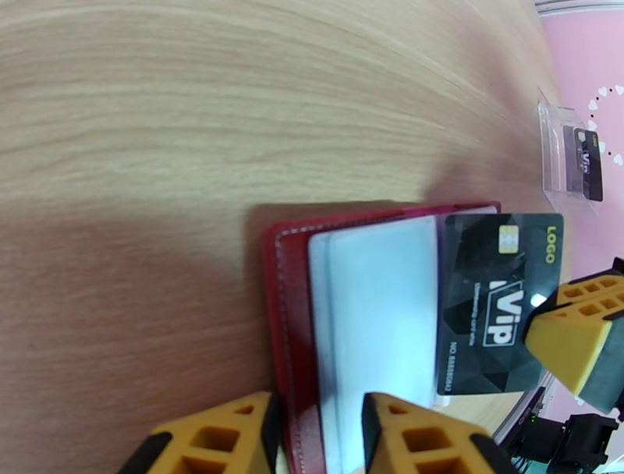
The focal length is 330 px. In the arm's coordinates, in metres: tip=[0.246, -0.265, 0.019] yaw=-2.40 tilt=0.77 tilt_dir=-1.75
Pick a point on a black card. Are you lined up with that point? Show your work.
Black card: pixel (492, 297)
Spot straight below the gripper: (317, 401)
Error right in the image: about 0.075 m
Error up in the image: about 0.025 m
Image right, in the arm's axes = (cos(yaw), sin(yaw)) = (cos(-2.40), sin(-2.40)) = (-0.737, -0.675)
Image up, in the arm's axes = (-sin(yaw), cos(yaw)) = (0.675, -0.737)
Move = error right * image right + error up * image up = 0.075 * (-0.737, -0.675) + 0.025 * (0.675, -0.737) = (-0.038, -0.069) m
Goal = tip + move = (0.246, -0.265) + (-0.038, -0.069) = (0.208, -0.334) m
Length of the move = sqrt((-0.038)^2 + (-0.069)^2) = 0.079 m
Lined up (within 0.02 m)? 0.079 >= 0.02, so no
